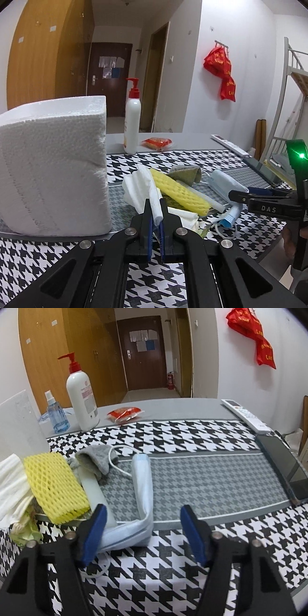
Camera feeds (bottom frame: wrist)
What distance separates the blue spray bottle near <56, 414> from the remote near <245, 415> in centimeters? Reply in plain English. It's about 49.2 cm.
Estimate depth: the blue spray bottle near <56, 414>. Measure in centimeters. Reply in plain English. Somewhere near 31.6 cm.
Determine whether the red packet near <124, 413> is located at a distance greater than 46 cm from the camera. nope
